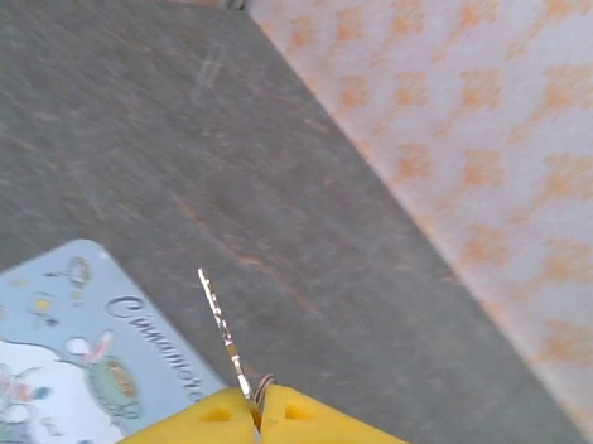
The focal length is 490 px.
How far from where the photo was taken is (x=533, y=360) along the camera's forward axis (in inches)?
23.21

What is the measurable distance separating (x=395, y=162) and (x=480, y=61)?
167 mm

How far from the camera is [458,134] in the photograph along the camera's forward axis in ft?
2.073

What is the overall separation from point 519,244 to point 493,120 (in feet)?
0.489

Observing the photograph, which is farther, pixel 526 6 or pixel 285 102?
pixel 285 102

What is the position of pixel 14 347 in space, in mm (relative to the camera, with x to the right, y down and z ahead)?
(-149, 66, 248)

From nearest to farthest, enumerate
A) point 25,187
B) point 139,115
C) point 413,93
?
1. point 25,187
2. point 139,115
3. point 413,93

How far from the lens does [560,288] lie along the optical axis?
0.576 metres

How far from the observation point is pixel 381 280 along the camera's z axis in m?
0.548

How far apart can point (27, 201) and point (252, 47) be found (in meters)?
0.465

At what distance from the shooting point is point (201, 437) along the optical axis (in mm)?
71

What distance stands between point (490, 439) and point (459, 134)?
13.85 inches

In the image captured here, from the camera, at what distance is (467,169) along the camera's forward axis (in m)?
0.631

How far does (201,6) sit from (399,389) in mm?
620

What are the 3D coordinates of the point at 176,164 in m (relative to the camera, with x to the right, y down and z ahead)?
(-0.126, -0.060, 0.508)

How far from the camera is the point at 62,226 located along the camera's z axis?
0.394 metres

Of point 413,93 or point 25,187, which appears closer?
point 25,187

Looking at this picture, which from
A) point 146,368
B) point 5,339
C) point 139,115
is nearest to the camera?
point 5,339

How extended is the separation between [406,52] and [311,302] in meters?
0.379

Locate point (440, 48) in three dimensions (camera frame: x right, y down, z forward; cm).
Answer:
(18.0, -21.7, 63.2)

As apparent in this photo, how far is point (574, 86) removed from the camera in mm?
537

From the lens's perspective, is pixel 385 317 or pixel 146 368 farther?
pixel 385 317

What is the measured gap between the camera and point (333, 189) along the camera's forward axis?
2.010 feet
